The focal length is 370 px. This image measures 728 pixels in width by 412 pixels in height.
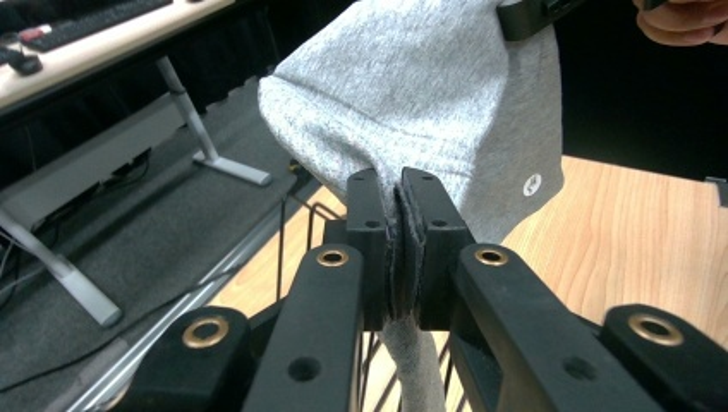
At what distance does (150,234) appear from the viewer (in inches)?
60.31

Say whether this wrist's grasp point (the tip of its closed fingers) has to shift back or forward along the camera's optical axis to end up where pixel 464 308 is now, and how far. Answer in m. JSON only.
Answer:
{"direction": "back", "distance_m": 0.033}

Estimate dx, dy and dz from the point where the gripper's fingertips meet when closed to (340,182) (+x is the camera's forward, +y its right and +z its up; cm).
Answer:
(3.1, -1.9, 1.1)

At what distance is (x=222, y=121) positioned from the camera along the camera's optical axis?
2163 millimetres

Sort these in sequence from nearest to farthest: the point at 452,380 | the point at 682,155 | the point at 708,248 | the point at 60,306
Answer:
the point at 452,380 < the point at 708,248 < the point at 682,155 < the point at 60,306

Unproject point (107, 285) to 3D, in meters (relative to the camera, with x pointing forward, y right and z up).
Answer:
(1.359, -0.944, -0.292)

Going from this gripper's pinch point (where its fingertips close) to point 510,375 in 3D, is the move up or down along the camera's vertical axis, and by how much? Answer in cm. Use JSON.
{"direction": "down", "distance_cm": 2.4}

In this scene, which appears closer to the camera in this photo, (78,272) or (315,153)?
(315,153)

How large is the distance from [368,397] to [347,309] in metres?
0.312

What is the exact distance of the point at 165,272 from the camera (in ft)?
4.496

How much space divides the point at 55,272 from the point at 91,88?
87.6 centimetres

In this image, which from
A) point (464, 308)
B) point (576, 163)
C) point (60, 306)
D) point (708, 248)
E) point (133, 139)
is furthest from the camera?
point (133, 139)

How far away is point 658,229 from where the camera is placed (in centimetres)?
42.6

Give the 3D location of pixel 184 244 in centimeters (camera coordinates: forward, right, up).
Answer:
(146.0, -70.5, -15.0)

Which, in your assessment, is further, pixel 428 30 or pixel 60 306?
pixel 60 306

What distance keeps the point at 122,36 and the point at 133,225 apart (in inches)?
33.61

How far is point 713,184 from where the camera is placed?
46.3 centimetres

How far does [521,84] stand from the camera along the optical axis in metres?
0.184

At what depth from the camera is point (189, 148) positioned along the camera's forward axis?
1986mm

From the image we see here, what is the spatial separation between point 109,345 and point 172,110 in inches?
37.98

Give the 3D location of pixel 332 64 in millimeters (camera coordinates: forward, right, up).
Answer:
(171, -15, 65)

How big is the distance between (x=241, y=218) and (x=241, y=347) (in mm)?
1543

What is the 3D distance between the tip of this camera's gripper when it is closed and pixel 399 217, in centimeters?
0.3

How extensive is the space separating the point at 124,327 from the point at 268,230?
566 mm

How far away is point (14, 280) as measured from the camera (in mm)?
1440

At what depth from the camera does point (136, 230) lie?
1562 millimetres

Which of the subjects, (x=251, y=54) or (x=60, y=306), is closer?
(x=60, y=306)
